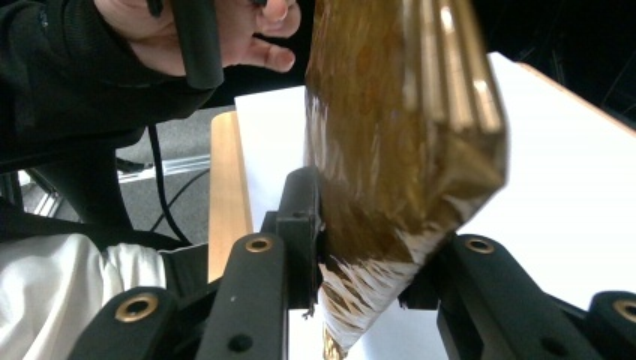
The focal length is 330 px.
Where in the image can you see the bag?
(389, 135)

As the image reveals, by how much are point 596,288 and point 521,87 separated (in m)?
0.354

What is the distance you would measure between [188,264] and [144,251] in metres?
0.055

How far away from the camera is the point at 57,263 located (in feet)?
1.078

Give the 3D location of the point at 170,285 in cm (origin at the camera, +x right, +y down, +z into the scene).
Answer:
(-16.5, 11.9, 36.5)

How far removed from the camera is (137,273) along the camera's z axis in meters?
0.361

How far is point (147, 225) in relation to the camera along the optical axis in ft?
3.931

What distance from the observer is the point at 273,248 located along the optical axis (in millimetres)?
71

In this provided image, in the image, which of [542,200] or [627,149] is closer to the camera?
[542,200]

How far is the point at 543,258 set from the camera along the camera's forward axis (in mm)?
310

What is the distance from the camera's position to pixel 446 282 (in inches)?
2.91

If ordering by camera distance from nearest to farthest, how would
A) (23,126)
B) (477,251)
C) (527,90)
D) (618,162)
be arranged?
1. (477,251)
2. (23,126)
3. (618,162)
4. (527,90)

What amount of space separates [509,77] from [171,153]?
4.443ft

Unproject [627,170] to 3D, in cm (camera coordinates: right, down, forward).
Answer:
(36.8, -1.1, 38.4)

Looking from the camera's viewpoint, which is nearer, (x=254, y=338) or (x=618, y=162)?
(x=254, y=338)

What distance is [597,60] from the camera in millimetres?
1196

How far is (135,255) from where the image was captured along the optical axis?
1.247 feet

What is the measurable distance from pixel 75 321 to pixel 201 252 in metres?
0.145
